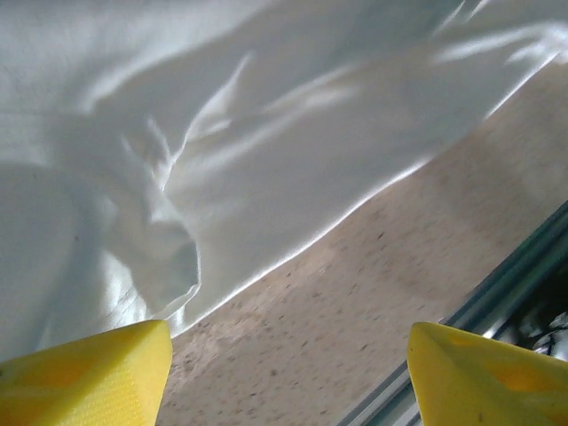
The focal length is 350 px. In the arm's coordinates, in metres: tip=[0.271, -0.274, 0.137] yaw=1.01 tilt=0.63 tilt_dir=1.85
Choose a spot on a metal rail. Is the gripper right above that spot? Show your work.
Metal rail: at (523, 266)
Going straight down, the gripper lands at: (198, 265)
Gap right in the image ≈ 0.308 m
Gap up in the image ≈ -0.023 m
Image right, in the arm's axes = (cos(yaw), sin(yaw)) = (cos(1.01), sin(1.01)) = (0.532, 0.847)
Image up, in the arm's axes = (-sin(yaw), cos(yaw)) = (-0.847, 0.532)
Move = gap right · image right + gap up · image up = 0.308 · (0.532, 0.847) + (-0.023) · (-0.847, 0.532) = (0.183, 0.249) m
Goal = tip + move = (0.271, -0.274) + (0.183, 0.249) = (0.454, -0.025) m
Distance to move = √(0.183² + 0.249²) = 0.309 m
Lined up (within 0.02 m)? 0.309 ≥ 0.02, so no
